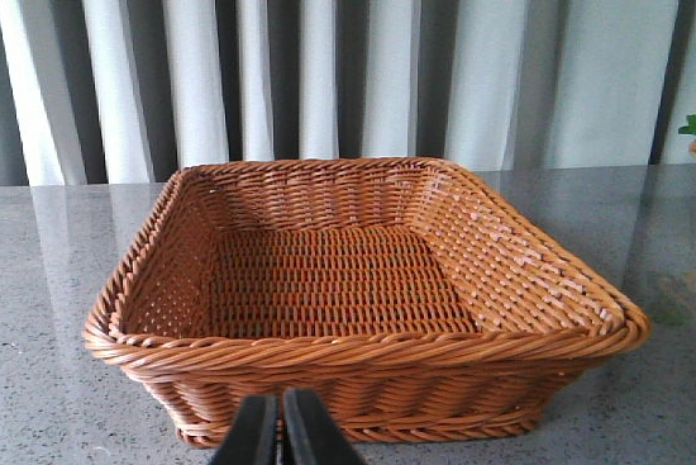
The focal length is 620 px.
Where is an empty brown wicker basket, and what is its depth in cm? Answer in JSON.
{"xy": [367, 341], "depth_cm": 24.7}
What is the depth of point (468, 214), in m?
0.451
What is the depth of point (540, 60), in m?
0.725
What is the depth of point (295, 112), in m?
0.760
